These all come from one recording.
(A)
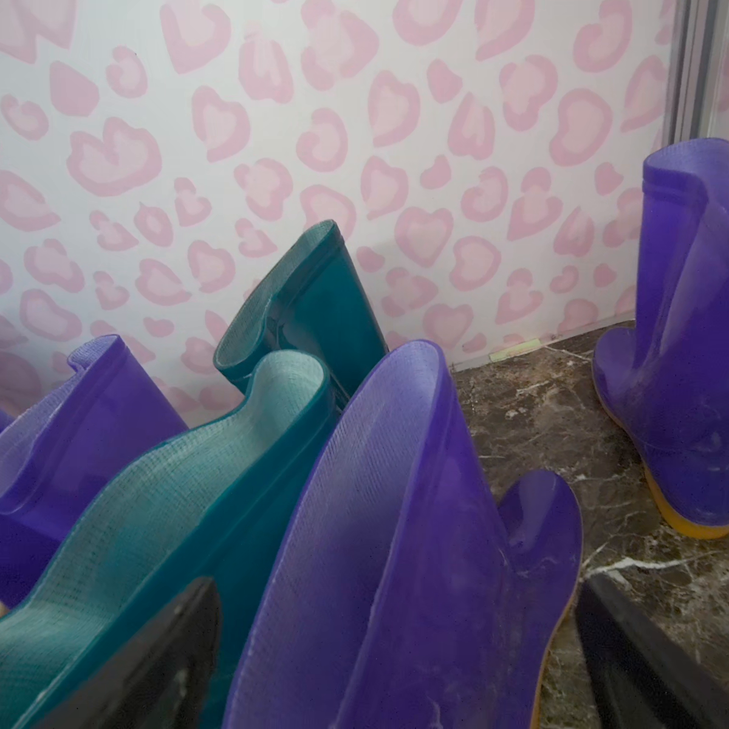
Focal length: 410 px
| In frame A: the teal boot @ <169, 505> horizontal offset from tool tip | Left: 89 millimeters. |
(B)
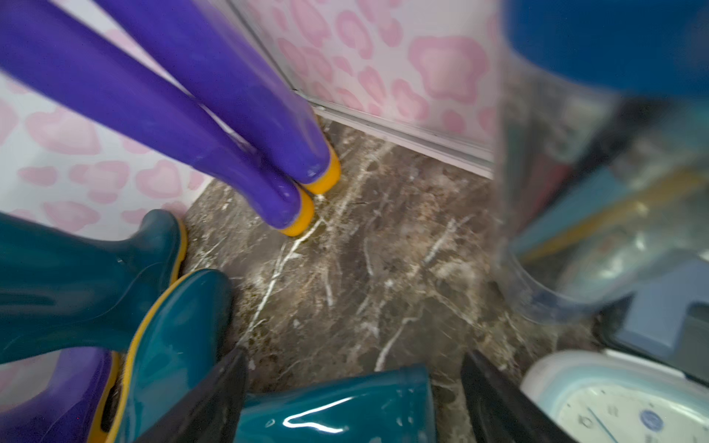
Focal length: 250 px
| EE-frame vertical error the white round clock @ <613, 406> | Down: 52 millimeters. |
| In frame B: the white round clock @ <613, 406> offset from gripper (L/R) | Right: 139 millimeters. |
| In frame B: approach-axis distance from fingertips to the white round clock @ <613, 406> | 15 millimeters. |
